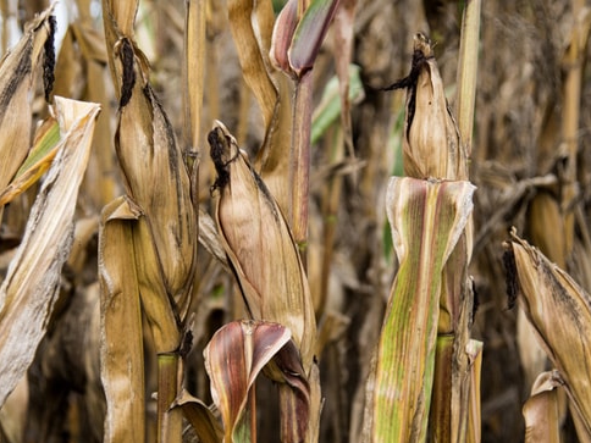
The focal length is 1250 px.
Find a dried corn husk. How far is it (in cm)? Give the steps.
Pixel: (154, 171)
Edge pixels: (122, 39), (171, 349)
Size in pixels = √((171 - 122)² + (349 - 39)²) = 314 px
Actual size ≈ 22.9 cm
Distance = focal length · actual size / size in pixels = 1250 · 22.9 / 314 = 91.2 cm
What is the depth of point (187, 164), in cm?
92.9
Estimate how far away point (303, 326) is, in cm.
89.7
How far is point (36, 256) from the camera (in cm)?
88.1
